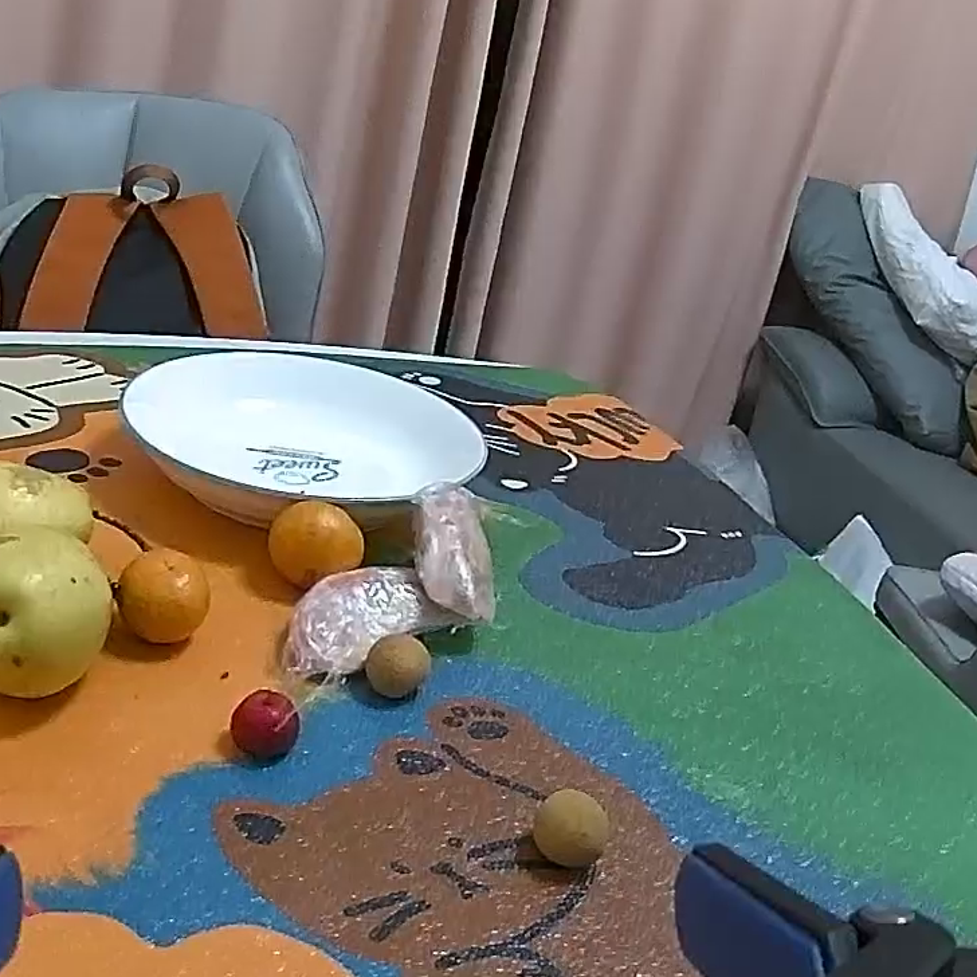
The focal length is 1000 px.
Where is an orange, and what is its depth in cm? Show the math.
Position in the image: (314, 541)
Opposite edges: (270, 557), (355, 523)
Size in the image = √((355 − 270)² + (557 − 523)²) = 92 px
Physical size ≈ 4.2 cm
Depth = focal length × physical size ÷ size in the image = 1000 × 4.2 ÷ 92 = 45.7 cm
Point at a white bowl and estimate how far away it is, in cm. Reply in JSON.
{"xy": [255, 432], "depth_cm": 60.1}
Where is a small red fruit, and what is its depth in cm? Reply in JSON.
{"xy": [263, 724], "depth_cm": 36.5}
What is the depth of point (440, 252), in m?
1.86
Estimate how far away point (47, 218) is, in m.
0.97
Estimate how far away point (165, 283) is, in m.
0.97
